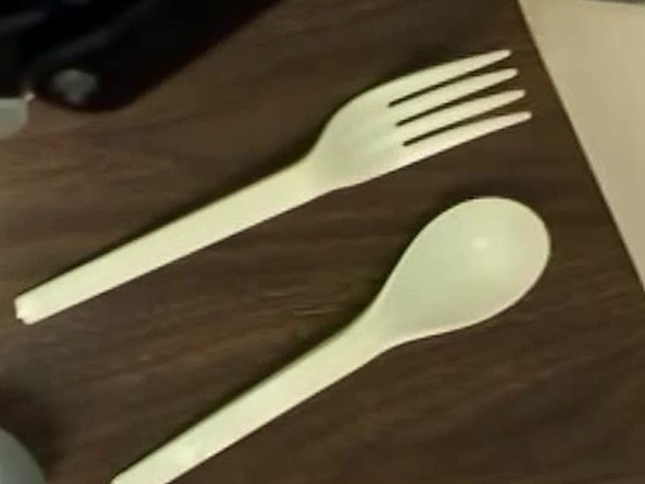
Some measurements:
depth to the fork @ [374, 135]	12.8 inches
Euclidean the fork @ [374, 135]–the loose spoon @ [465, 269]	2.0 inches
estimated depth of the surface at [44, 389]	12.5 inches
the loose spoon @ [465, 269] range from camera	13.5 inches
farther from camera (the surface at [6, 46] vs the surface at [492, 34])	the surface at [492, 34]
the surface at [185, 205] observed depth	12.5 inches
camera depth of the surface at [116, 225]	12.3 inches
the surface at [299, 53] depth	12.4 inches
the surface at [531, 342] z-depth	14.4 inches
